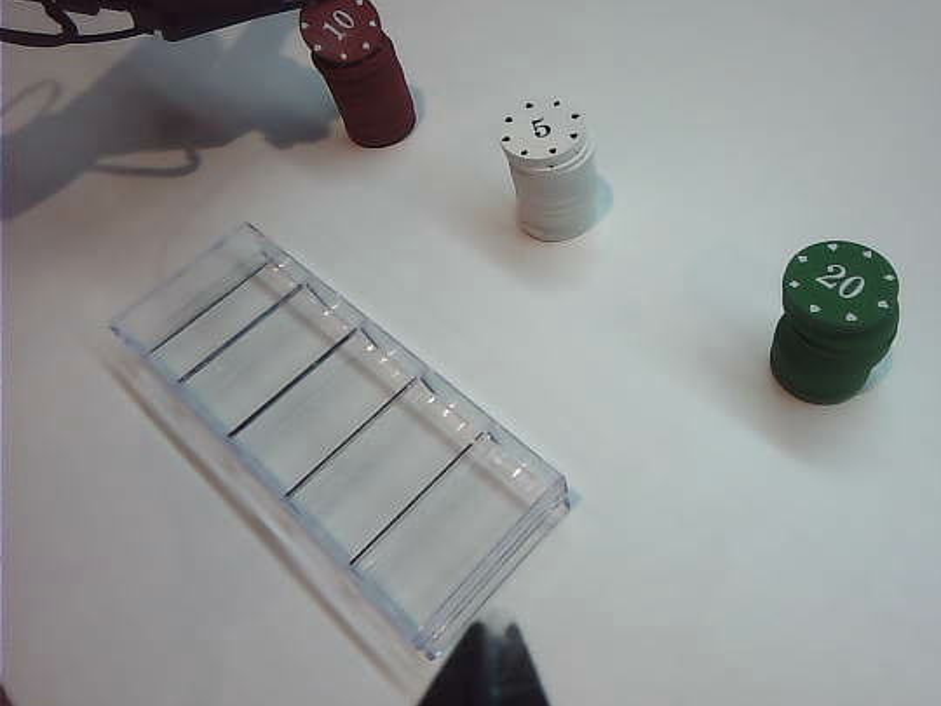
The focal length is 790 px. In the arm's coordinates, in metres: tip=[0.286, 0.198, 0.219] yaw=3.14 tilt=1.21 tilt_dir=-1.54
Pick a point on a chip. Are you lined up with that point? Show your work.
Chip: at (342, 25)
Spot straight below the gripper: below the picture
Offset right in the picture ~ -0.120 m
Offset up in the picture ~ 0.322 m
Picture right, in the arm's axes = (cos(yaw), sin(yaw)) = (cos(3.14), sin(3.14)) = (-1.000, 0.002)
Picture up, in the arm's axes = (-sin(yaw), cos(yaw)) = (-0.002, -1.000)
Move = offset right * picture right + offset up * picture up = -0.120 * (-1.000, 0.002) + 0.322 * (-0.002, -1.000) = (0.119, -0.322) m
New position = tip + move = (0.286, 0.198) + (0.119, -0.322) = (0.405, -0.124) m
Distance to move = sqrt(0.119**2 + (-0.322)**2) = 0.343 m
Lined up (within 0.02 m)? 0.343 >= 0.02, so no
